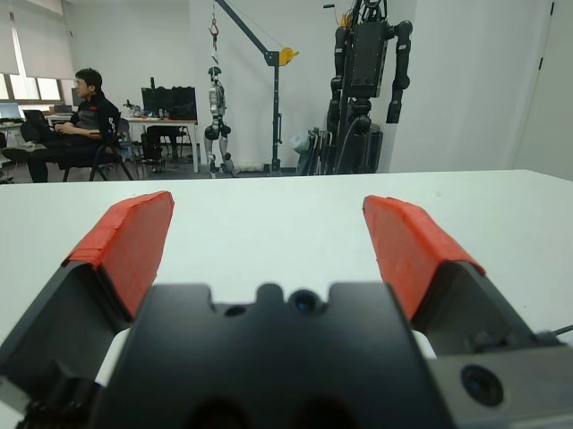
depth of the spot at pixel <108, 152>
233 centimetres
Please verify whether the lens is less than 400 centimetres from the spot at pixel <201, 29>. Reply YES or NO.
YES
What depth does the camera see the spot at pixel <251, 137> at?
290 centimetres
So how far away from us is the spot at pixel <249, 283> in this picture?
26 centimetres
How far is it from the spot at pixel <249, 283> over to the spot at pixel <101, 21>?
459 centimetres
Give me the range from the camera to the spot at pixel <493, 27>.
203 centimetres
